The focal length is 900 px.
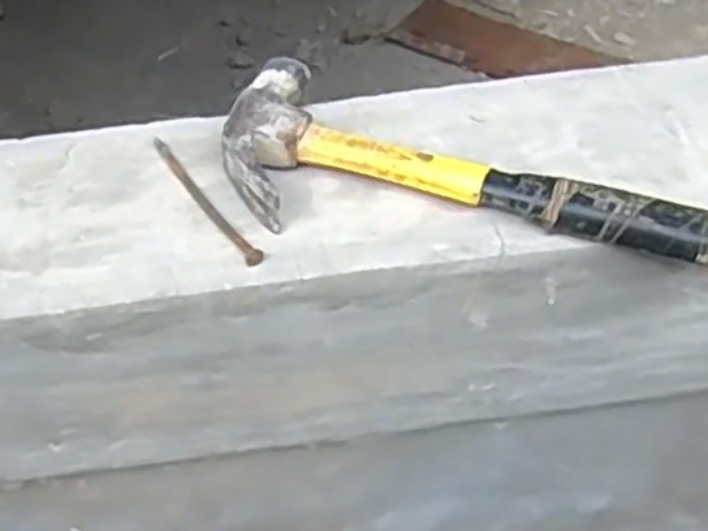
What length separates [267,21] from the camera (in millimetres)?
1987

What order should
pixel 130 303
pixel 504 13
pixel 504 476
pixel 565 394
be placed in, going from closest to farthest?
pixel 130 303 → pixel 565 394 → pixel 504 476 → pixel 504 13

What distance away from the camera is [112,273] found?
14.72 inches

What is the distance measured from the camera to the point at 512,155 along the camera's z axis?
1.426 ft

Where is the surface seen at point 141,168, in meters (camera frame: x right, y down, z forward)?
(-0.102, -0.047, 0.419)

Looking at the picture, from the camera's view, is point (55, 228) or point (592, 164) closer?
point (55, 228)

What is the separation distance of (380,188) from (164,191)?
0.100 m

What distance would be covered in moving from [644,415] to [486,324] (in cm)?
14.4

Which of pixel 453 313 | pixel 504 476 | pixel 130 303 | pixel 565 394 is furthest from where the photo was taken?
pixel 504 476

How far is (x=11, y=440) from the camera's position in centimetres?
41.0

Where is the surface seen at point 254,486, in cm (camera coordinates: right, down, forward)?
(-5.6, 12.0, 49.6)

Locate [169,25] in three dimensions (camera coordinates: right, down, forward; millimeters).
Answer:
(-418, -546, 1968)

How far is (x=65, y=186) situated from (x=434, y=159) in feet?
0.560

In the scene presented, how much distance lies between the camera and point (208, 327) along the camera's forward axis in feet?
1.259

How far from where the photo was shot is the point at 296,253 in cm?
38.7

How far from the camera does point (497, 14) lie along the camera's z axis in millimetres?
1980

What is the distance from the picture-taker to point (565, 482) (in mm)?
563

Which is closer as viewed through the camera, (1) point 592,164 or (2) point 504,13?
(1) point 592,164

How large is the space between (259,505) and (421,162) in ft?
0.747

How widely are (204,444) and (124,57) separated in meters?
1.616

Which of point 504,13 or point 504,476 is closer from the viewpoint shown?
point 504,476

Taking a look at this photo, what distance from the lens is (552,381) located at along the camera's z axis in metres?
0.459

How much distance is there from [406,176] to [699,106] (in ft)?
0.523
